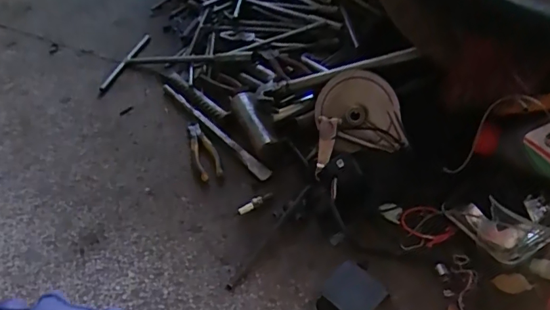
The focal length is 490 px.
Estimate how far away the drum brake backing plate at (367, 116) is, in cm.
76.4
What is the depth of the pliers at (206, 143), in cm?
85.2
